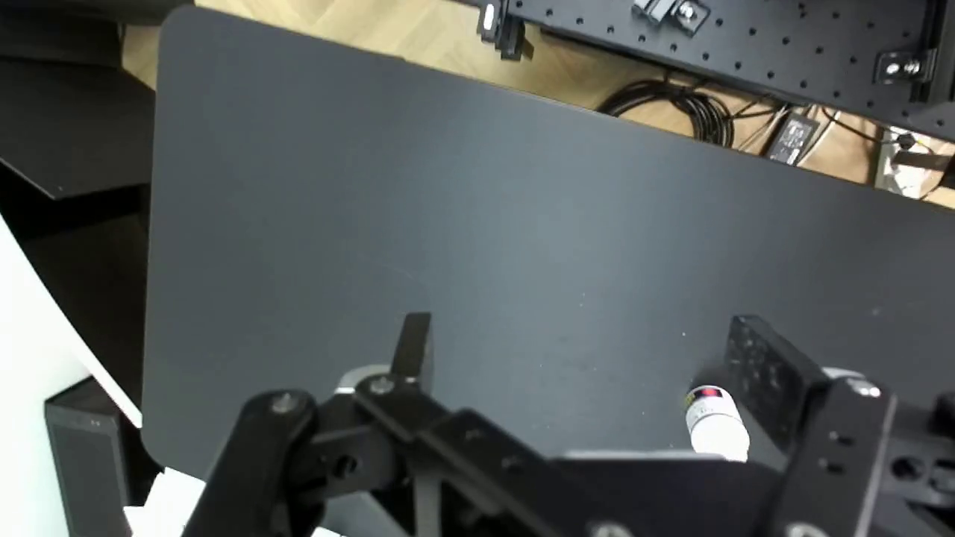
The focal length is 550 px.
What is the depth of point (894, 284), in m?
0.569
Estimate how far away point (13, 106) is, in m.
1.097
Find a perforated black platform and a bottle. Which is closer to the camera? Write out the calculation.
Perforated black platform: at (746, 44), depth ~ 49.6 cm
Bottle: at (712, 421), depth ~ 58.0 cm
Comparison: 49.6 < 58.0
Answer: perforated black platform
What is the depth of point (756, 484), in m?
0.090
